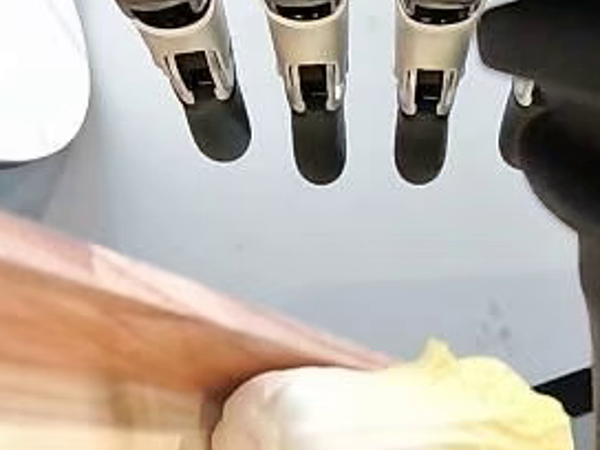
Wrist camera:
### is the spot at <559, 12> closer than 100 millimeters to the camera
yes

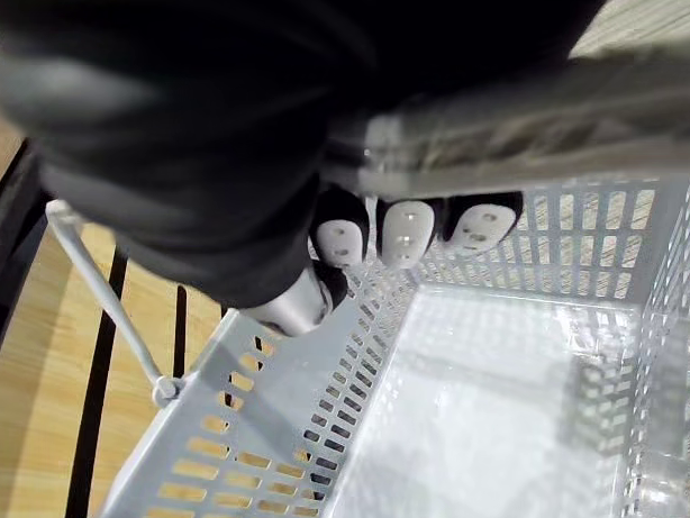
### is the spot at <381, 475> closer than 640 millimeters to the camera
yes

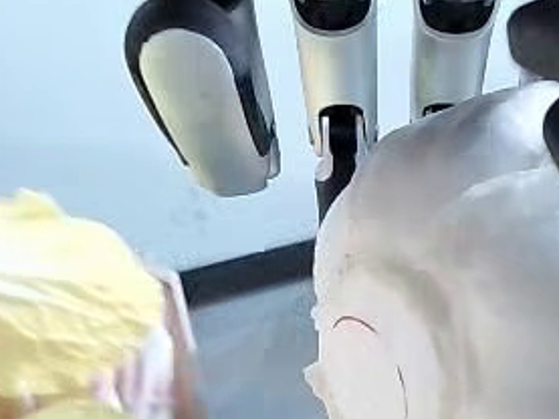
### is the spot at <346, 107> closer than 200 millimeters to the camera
yes

